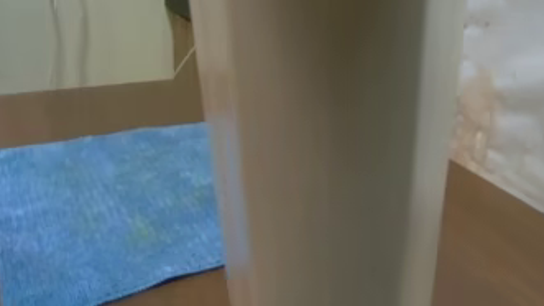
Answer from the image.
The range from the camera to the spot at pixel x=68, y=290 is 412 millimetres.
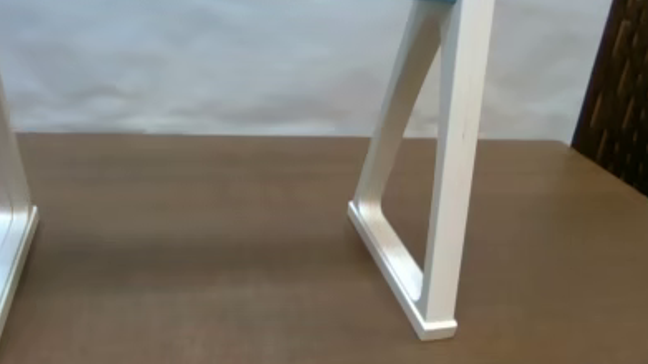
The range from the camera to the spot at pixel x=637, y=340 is 394 millimetres.
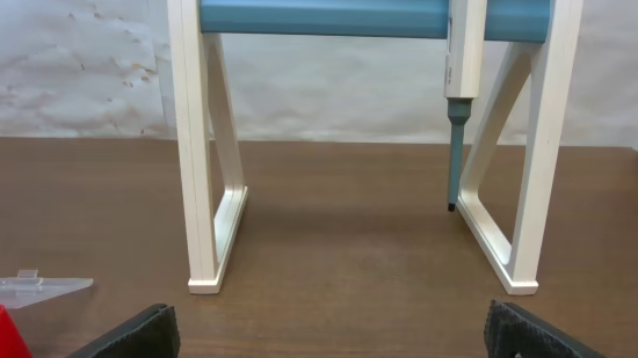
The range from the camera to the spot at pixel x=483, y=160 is 426 millimetres.
